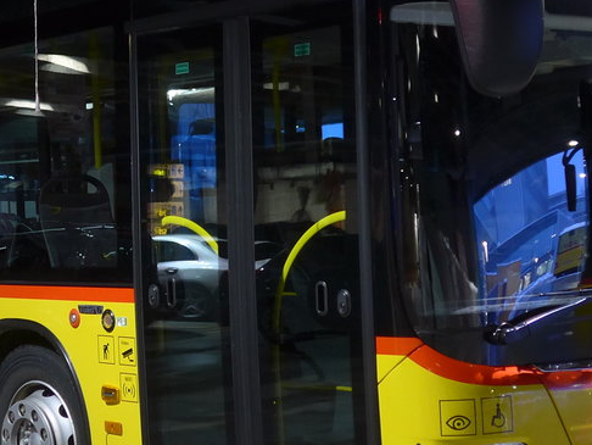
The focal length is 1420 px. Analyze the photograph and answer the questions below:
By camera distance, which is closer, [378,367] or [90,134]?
[378,367]

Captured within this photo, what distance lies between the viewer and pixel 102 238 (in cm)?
696

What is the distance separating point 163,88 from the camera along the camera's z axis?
6.66 m

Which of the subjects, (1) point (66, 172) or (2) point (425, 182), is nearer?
(2) point (425, 182)

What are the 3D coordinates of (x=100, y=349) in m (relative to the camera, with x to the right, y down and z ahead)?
(-0.97, 0.63, 6.97)

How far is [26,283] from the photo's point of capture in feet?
24.5

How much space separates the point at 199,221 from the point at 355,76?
118cm

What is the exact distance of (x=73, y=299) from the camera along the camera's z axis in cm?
715

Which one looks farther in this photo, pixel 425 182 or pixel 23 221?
pixel 23 221

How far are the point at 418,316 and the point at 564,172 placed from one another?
0.86 m

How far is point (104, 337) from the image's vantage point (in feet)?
22.8

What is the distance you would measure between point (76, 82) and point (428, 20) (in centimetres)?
240

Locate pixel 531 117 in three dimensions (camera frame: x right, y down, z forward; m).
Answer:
(0.92, -0.41, 5.64)

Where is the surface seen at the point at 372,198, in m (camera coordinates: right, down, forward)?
(0.29, -0.10, 5.51)

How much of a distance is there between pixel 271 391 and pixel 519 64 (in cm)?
185

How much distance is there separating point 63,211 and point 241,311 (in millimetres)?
1462

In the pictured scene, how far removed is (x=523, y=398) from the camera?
17.9ft

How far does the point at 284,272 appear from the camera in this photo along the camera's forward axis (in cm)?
602

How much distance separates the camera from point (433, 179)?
5421 mm

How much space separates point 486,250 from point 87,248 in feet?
7.83

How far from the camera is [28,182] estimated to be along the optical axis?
24.6ft
